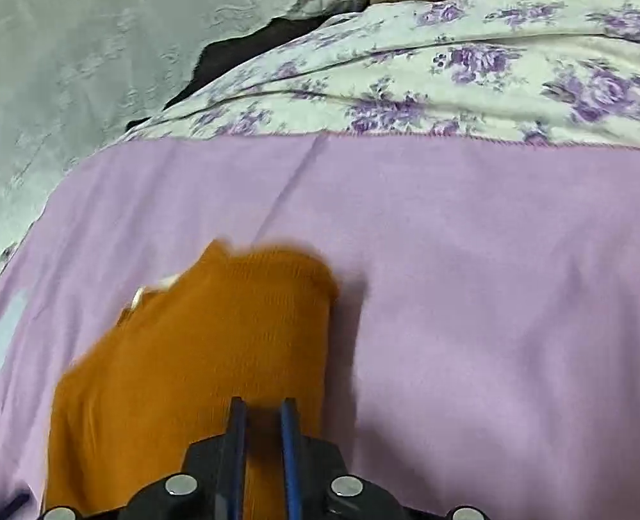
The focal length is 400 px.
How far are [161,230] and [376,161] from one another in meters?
0.197

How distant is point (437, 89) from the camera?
0.777ft

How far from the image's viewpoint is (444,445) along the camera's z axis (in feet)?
0.400

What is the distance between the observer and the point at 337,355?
165mm

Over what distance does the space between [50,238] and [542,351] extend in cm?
64.3

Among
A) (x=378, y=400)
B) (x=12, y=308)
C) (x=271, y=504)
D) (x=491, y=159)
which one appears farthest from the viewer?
(x=12, y=308)

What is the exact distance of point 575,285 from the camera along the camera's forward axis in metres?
0.131

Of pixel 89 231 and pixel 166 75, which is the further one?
pixel 166 75

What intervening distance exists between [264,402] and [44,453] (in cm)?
23.5

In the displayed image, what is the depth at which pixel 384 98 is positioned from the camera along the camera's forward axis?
0.872ft

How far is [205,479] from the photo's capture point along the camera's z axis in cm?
7.1

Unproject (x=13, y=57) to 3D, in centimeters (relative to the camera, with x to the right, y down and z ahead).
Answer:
(-53.9, -40.7, 49.5)

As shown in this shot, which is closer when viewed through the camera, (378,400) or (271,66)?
(378,400)

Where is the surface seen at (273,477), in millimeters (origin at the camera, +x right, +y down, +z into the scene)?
(-12, 63, 101)

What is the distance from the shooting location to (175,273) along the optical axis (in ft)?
0.903

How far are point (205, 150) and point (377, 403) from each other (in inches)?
12.29

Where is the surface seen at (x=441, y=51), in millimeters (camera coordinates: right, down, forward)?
(91, -151, 248)

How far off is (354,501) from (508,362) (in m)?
0.091

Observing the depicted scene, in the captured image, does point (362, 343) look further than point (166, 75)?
No

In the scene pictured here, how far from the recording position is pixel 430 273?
0.171 meters

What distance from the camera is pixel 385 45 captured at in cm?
27.7

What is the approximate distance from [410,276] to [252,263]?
0.230 feet

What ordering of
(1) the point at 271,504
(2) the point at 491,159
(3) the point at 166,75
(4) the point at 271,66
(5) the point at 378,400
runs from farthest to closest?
(3) the point at 166,75 → (4) the point at 271,66 → (2) the point at 491,159 → (5) the point at 378,400 → (1) the point at 271,504
